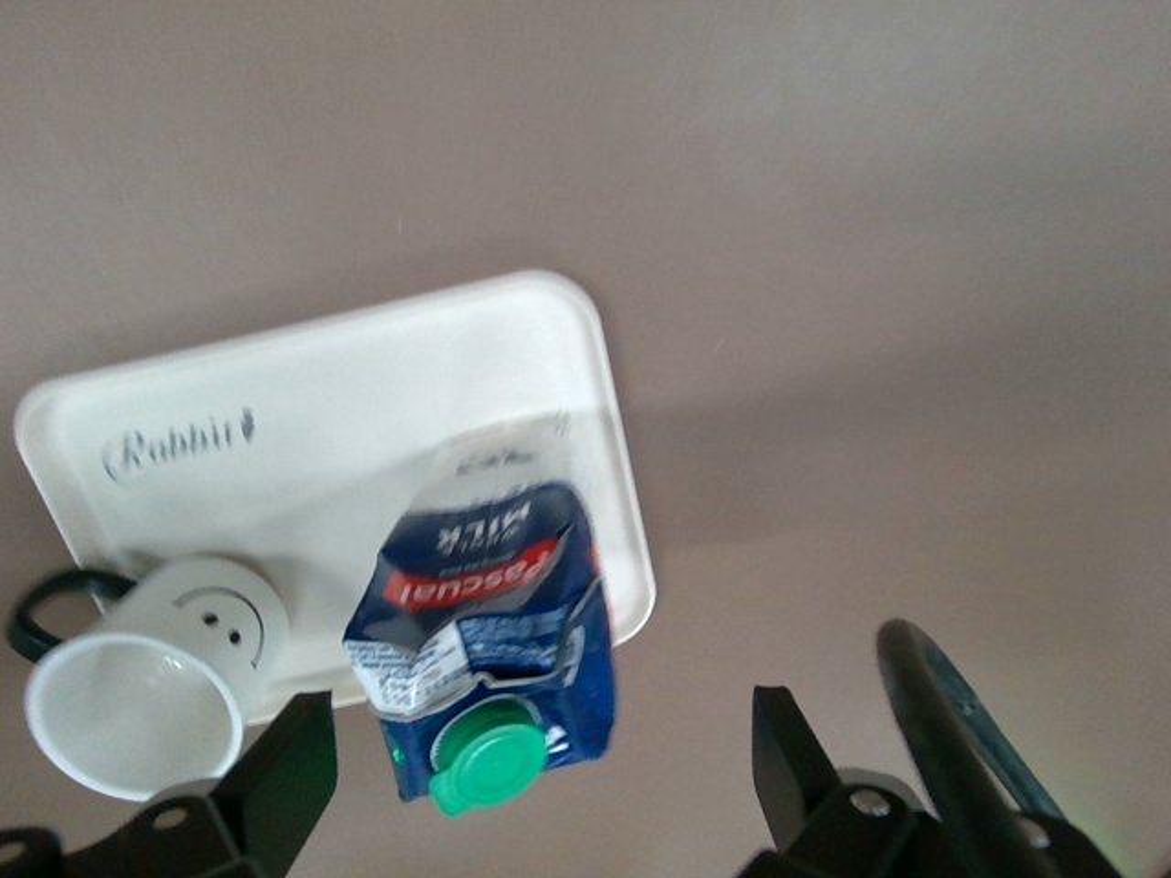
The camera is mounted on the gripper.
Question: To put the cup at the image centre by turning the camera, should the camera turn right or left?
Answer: left

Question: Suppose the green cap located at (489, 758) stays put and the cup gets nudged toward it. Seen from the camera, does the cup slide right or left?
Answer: right

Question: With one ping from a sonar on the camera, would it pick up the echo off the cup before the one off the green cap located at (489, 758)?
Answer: no

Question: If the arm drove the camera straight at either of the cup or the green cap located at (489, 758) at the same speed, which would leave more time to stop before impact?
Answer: the cup

